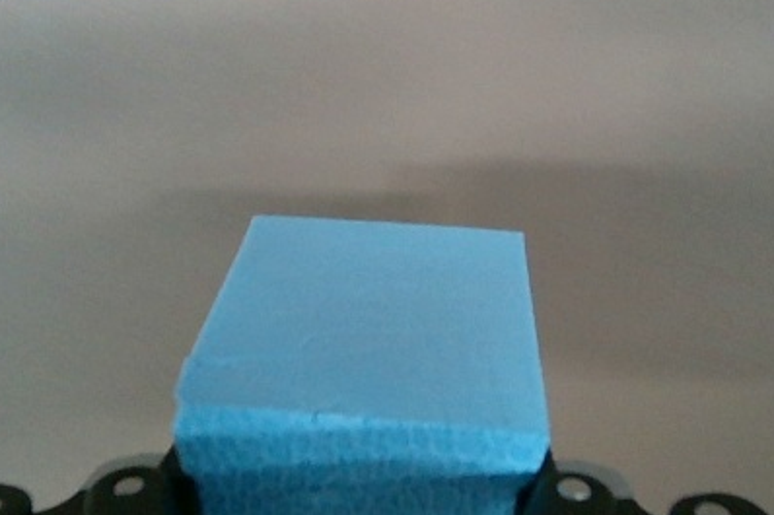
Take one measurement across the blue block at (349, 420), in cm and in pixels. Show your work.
Real size ~ 5.7 cm
Edge pixels: (175, 420), (547, 420)
Size in the image = 547 - 175 = 372 px
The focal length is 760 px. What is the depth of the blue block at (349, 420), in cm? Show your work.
Distance from the camera = focal length * real size / size in the image = 760 * 5.7 / 372 = 11.6 cm
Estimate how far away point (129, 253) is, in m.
0.227
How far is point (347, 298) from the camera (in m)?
0.138
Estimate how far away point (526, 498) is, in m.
0.118
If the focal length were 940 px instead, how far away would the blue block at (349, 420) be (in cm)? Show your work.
Distance from the camera = focal length * real size / size in the image = 940 * 5.7 / 372 = 14.4 cm
